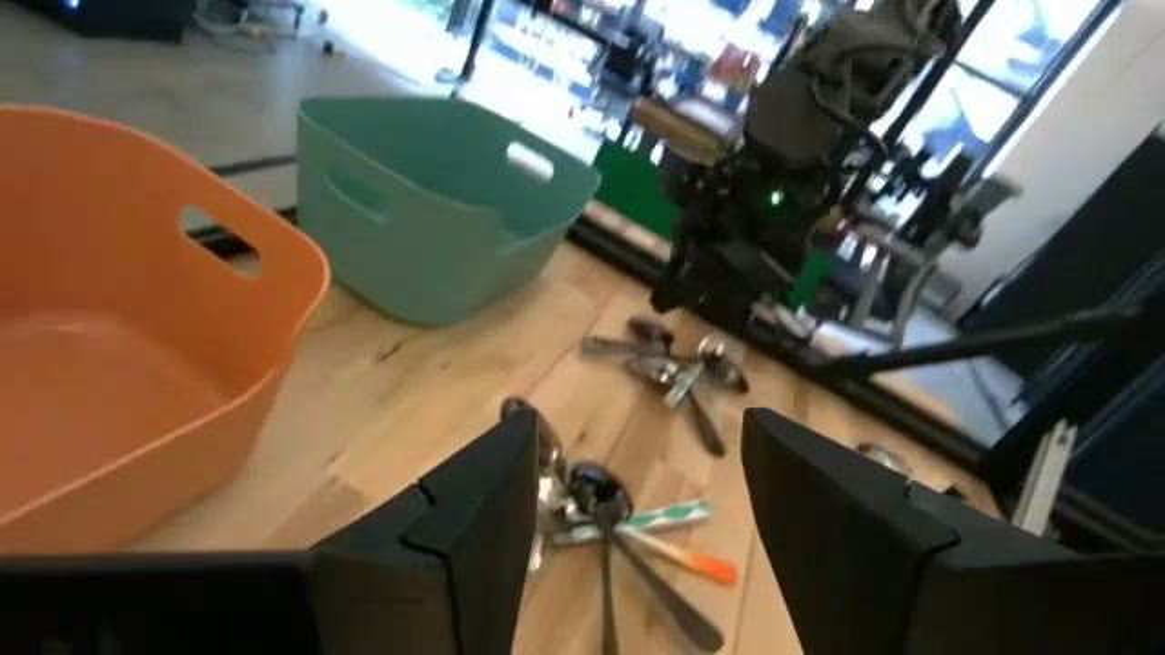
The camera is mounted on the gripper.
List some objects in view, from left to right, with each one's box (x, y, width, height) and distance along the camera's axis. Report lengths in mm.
- orange plastic basket: [0, 106, 329, 447], 328 mm
- green plastic basket: [299, 98, 300, 226], 404 mm
- metal spoon: [568, 462, 65, 193], 397 mm
- metal spoon: [570, 462, 153, 191], 397 mm
- metal spoon: [579, 335, 87, 22], 561 mm
- orange handled utensil: [615, 526, 122, 60], 393 mm
- metal spoon: [624, 357, 102, 101], 559 mm
- metal spoon: [697, 335, 53, 58], 640 mm

